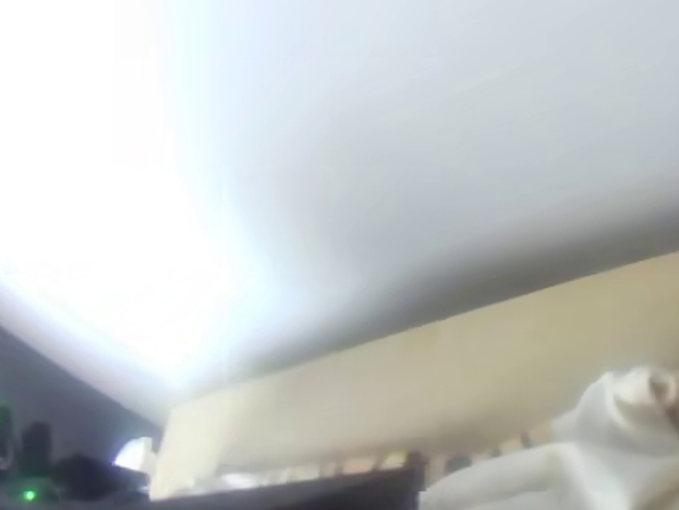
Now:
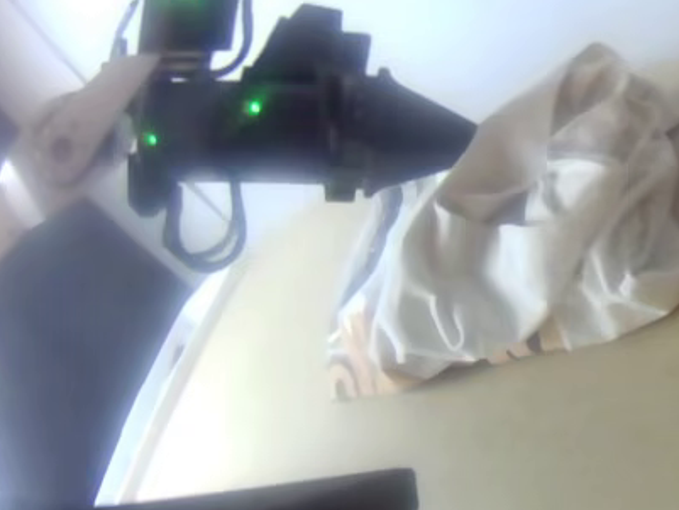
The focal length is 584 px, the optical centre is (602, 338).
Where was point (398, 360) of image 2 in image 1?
out of view
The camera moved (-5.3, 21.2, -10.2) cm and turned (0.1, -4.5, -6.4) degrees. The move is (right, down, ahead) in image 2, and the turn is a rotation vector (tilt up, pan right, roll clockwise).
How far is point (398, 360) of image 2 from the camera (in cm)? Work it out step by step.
In image 1: out of view, so can't triangulate
Depth by eye ≈ 38.5 cm
